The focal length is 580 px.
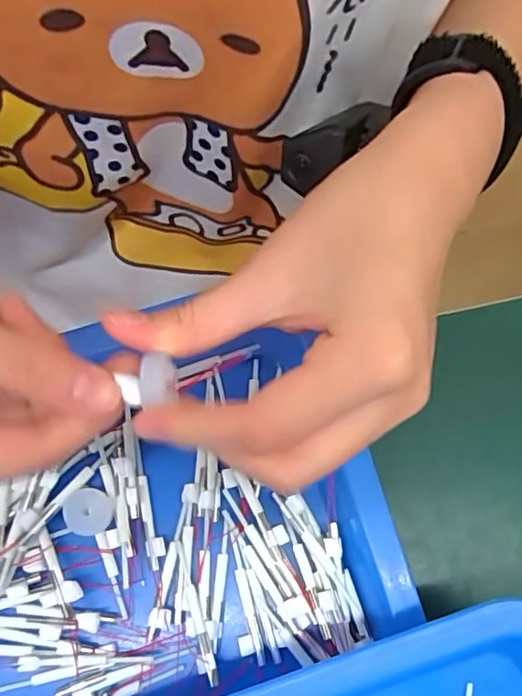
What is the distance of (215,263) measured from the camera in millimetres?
411

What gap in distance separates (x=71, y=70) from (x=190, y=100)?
0.163 feet

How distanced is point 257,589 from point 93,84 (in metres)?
0.230

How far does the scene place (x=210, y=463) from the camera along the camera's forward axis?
0.885 ft

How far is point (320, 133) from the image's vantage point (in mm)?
274

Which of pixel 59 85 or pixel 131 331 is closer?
pixel 131 331

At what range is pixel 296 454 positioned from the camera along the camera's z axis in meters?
0.178

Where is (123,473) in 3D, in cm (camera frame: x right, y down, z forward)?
(-6.3, 6.0, 26.4)

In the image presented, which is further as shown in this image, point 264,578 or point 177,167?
point 177,167

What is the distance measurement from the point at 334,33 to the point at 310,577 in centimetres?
22.8

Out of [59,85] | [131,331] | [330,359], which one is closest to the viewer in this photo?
[330,359]

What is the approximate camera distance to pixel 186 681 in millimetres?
235

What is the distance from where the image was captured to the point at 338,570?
240 millimetres

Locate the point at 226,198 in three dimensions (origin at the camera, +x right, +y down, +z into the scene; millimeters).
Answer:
(-18, -76, 353)

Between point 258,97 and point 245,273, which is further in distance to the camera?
point 258,97

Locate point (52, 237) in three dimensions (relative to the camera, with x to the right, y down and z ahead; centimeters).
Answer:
(-12.3, -5.8, 38.0)

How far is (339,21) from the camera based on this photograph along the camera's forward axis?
10.50 inches

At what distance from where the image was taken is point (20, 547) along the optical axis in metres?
0.252

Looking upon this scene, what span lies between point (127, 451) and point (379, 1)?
21.2cm

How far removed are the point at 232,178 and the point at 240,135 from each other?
0.102 ft

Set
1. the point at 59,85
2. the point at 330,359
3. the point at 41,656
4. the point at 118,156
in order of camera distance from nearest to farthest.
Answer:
the point at 330,359
the point at 41,656
the point at 59,85
the point at 118,156

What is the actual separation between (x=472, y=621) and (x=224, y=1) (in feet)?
0.805

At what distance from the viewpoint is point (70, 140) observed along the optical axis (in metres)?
0.310
